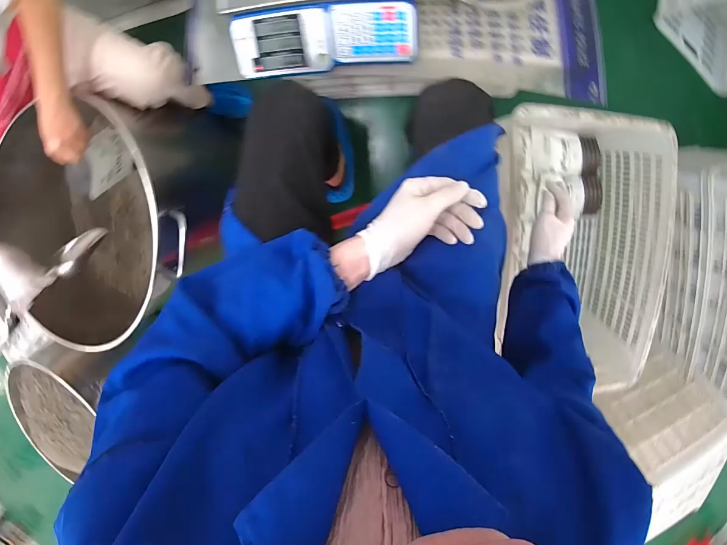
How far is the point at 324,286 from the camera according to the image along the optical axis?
374 millimetres

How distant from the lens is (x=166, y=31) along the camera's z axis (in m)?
0.695

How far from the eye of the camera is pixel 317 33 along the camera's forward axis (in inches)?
18.81

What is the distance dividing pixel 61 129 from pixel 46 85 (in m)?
0.080

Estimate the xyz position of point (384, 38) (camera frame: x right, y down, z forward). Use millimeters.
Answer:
(43, -352, 485)

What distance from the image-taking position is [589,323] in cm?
101.4

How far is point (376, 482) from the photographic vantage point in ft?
0.754

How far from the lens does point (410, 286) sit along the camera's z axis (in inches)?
17.13

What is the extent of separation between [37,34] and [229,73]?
0.348m

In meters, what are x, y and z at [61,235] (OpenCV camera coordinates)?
(-0.752, -0.083, 0.708)

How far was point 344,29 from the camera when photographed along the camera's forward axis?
47.5 centimetres

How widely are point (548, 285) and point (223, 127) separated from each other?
73.2 cm

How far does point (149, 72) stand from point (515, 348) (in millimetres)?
721

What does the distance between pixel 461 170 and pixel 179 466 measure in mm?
419

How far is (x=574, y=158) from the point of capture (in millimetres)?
880

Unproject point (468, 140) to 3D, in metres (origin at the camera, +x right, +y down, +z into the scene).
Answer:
(0.138, -0.164, 0.442)

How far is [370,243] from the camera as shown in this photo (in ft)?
1.278
